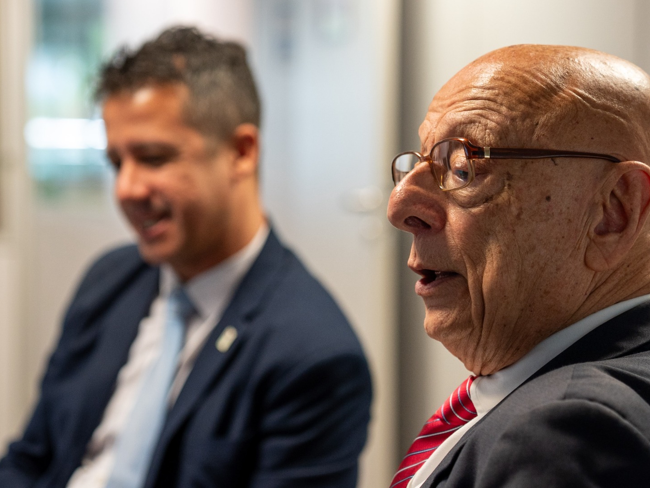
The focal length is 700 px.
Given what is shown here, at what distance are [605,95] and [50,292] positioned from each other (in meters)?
2.51

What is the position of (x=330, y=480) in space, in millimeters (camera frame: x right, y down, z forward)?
(10, 413, 1231)

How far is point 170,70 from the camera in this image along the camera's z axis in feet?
4.94

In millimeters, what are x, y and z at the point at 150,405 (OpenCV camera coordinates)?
(-341, 313, 1365)

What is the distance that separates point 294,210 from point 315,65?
0.53m

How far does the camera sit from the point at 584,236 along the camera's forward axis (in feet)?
2.22

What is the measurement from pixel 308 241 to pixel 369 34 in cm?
76

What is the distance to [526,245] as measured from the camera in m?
0.68

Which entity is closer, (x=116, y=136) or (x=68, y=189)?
(x=116, y=136)

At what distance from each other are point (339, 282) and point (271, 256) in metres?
1.04

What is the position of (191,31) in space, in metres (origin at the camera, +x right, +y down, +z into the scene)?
(-0.31, -0.49, 1.62)

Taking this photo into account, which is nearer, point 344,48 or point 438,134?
point 438,134

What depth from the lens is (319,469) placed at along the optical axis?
1.22 meters

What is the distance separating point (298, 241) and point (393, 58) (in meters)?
0.73

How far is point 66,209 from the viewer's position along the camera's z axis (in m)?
2.75

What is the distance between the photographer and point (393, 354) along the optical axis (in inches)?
95.9

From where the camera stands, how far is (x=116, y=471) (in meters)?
1.33

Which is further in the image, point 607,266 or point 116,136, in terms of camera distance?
point 116,136

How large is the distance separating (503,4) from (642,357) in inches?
40.6

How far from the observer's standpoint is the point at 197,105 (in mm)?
1506

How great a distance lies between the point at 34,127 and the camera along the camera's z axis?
275 centimetres

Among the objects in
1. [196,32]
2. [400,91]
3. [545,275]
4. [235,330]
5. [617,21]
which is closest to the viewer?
[545,275]

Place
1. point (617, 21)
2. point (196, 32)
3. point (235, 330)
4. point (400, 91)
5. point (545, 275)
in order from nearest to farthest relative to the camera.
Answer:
point (545, 275) → point (617, 21) → point (235, 330) → point (196, 32) → point (400, 91)
